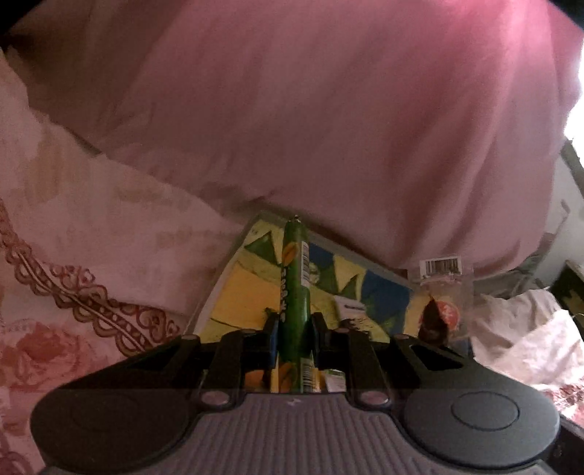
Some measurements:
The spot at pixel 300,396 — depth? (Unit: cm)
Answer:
6.0 cm
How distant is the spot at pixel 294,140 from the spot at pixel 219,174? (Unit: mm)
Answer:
143 mm
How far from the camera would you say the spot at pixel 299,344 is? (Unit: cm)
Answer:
12.6 cm
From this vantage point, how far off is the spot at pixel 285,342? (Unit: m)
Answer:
0.127 m
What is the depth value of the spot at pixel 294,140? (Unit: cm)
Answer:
44.9 cm
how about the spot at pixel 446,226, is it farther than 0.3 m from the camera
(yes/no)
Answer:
yes
